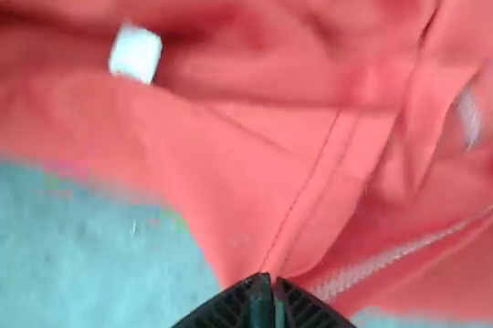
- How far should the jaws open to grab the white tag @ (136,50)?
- approx. 1.8cm
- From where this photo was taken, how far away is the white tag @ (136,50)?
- approx. 15.4cm
